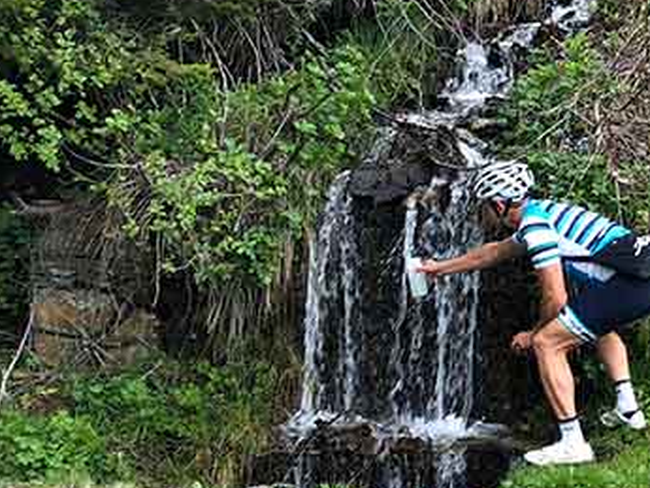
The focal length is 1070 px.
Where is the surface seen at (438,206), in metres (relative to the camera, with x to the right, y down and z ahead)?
(0.82, -0.27, 7.78)

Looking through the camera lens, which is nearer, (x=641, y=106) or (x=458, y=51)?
(x=641, y=106)

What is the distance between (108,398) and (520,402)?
2847mm

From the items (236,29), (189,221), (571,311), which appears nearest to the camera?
(571,311)

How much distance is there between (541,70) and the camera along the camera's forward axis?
805 cm

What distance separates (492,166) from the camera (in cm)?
642

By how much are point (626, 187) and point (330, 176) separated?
2.17 meters

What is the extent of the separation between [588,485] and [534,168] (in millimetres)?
2683

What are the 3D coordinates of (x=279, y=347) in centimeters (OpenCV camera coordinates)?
(-32, 75, 785)

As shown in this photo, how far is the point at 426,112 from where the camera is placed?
899cm

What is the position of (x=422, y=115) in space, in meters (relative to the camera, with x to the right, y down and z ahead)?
(0.81, -1.05, 8.82)

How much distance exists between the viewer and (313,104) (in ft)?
26.0

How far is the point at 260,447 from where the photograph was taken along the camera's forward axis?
24.8ft

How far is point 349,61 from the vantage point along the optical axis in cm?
862

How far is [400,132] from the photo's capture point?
8.48 m

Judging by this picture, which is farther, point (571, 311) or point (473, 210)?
point (473, 210)

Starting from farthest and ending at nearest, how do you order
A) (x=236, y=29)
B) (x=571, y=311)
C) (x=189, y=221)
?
1. (x=236, y=29)
2. (x=189, y=221)
3. (x=571, y=311)

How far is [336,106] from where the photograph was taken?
25.9ft

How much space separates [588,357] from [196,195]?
278 cm

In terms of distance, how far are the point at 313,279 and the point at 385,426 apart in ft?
3.86

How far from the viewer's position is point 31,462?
6.81 m

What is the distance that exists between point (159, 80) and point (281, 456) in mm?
2688

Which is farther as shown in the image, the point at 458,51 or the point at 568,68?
the point at 458,51
